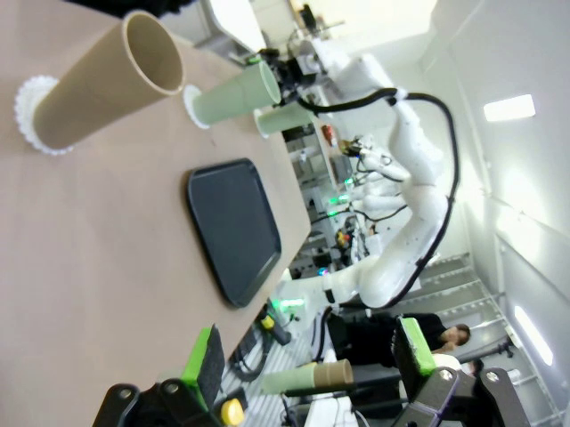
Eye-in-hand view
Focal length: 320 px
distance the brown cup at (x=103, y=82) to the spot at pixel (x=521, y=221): 4.1m
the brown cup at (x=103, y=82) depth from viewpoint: 0.2m
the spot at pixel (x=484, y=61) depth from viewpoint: 2.7m
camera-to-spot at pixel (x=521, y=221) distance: 3.1m
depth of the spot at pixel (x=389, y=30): 3.5m
